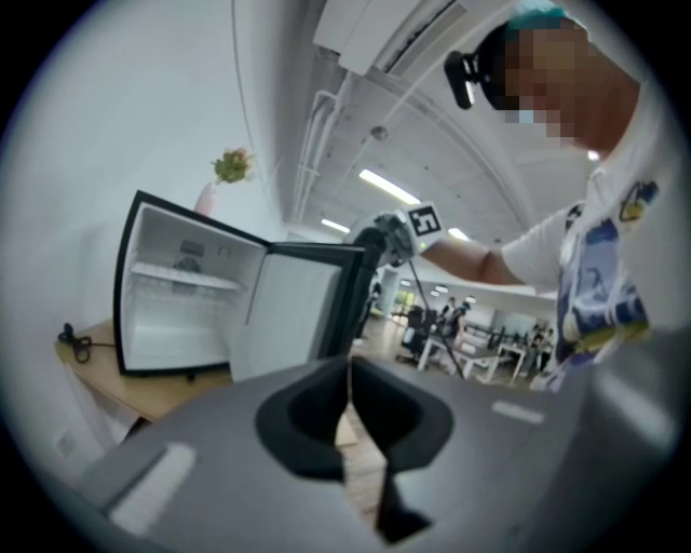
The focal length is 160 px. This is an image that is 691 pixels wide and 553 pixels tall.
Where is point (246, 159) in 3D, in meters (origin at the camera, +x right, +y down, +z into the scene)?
(-0.347, -0.407, 0.438)

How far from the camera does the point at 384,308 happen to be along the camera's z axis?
491.8 centimetres

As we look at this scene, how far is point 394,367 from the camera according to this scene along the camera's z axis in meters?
0.085

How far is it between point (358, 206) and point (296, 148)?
2502 mm

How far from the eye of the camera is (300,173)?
2.467 m

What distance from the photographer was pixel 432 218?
0.795 feet

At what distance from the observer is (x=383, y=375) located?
0.078 m

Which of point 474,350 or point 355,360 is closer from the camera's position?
point 355,360

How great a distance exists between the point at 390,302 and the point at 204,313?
4.810 m

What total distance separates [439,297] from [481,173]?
3.699 metres

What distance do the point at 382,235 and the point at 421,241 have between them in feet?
0.212

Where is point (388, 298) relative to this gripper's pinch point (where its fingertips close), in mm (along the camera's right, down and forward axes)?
(1266, 626, 4826)

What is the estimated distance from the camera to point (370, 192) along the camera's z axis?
369.1cm

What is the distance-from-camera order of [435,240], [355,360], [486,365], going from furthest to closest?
[486,365]
[435,240]
[355,360]

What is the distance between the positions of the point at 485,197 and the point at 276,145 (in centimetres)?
374.6

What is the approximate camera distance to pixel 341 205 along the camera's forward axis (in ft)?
15.562

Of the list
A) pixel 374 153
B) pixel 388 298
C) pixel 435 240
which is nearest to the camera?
pixel 435 240

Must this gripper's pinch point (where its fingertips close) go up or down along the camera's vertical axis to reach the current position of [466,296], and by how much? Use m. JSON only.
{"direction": "down", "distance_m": 0.553}

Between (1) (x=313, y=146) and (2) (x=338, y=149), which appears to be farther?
(2) (x=338, y=149)

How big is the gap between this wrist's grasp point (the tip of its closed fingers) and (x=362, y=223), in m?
0.217

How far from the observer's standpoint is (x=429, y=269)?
494.4cm

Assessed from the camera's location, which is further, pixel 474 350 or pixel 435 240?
pixel 474 350

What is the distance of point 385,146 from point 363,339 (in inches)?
150.07

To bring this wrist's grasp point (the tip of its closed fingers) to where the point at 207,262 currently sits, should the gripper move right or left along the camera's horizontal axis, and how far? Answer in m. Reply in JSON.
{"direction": "left", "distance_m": 0.527}

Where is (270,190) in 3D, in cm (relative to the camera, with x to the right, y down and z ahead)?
(-127.0, -143.3, 237.6)

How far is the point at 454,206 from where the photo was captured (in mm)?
3207

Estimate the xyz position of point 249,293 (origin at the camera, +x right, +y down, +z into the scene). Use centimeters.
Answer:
(-32.9, 5.6, 50.3)
